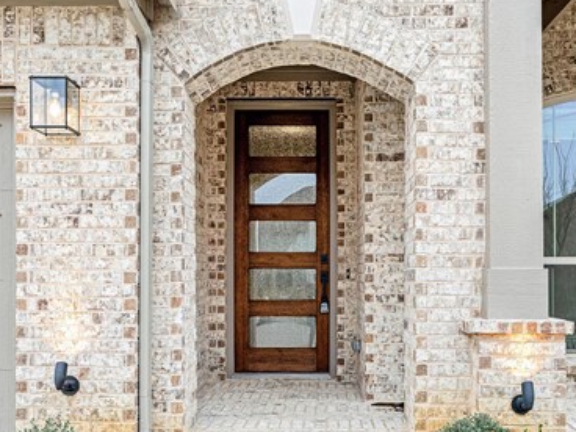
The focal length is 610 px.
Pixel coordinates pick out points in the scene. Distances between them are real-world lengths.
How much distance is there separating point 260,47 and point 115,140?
3.42 ft

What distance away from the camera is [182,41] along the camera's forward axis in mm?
3778

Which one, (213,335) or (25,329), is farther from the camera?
(213,335)

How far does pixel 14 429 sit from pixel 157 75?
7.72 feet

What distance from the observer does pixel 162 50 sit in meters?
3.78

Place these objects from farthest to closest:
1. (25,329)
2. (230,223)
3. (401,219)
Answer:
(230,223)
(401,219)
(25,329)

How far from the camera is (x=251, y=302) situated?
18.5 feet

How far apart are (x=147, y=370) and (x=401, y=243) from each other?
7.02 feet

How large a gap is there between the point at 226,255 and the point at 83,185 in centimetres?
204

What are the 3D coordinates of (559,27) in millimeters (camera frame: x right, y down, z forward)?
(2088, -1445, 4777)

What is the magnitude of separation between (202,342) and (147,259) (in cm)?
178

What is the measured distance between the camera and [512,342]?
137 inches

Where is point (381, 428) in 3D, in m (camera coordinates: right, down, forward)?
(0.61, 1.38, 3.90)

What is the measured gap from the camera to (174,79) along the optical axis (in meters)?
3.79

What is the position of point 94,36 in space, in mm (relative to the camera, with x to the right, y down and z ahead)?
(-1149, -1060, 3703)

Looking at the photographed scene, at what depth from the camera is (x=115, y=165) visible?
365cm

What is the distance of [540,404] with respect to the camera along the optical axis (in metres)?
3.46

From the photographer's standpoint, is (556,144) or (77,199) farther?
(556,144)

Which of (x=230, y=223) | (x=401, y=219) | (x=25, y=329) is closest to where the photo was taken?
(x=25, y=329)

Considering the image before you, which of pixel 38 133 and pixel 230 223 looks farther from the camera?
pixel 230 223

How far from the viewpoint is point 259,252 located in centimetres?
567

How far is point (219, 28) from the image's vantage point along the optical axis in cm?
377

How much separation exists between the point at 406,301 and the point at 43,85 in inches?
102
